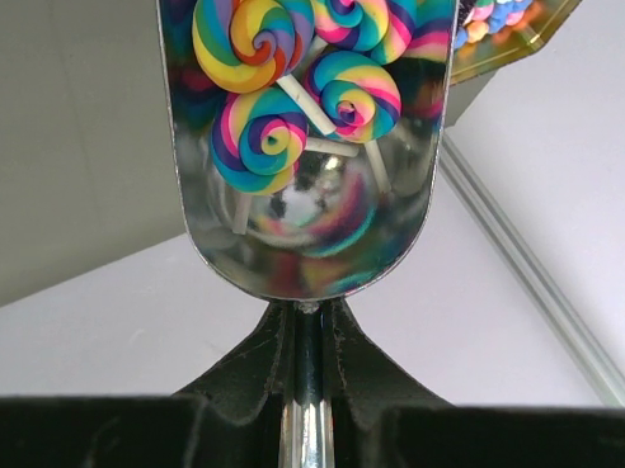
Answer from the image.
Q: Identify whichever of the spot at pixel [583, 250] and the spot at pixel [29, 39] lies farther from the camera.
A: The spot at pixel [583, 250].
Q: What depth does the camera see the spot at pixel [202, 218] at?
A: 11.6 centimetres.
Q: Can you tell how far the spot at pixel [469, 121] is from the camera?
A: 73.1 centimetres.
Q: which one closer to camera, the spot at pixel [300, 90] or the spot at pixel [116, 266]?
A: The spot at pixel [300, 90].
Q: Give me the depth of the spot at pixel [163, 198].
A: 47.7 centimetres.
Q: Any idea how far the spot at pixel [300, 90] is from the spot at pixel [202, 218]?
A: 3.7 centimetres.
